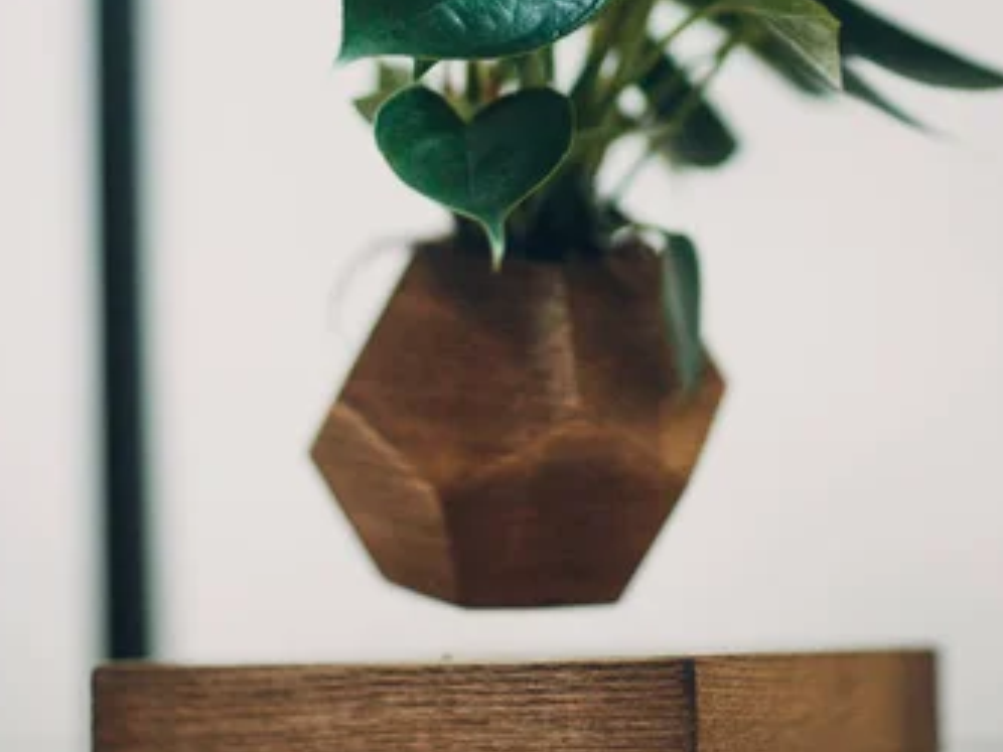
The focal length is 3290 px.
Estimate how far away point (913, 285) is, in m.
1.058
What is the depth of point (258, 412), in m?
1.134
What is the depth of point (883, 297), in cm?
106.1
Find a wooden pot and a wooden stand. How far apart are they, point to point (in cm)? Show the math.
Wooden pot: at (518, 427), depth ≈ 79.3 cm
Wooden stand: at (512, 723), depth ≈ 73.4 cm
Gap across the image ≈ 5.8 cm
Depth gap = 79.3 - 73.4 = 5.9 cm
Distance = √(gap across the image² + depth gap²) = √(5.8² + 5.9²) = 8.3 cm
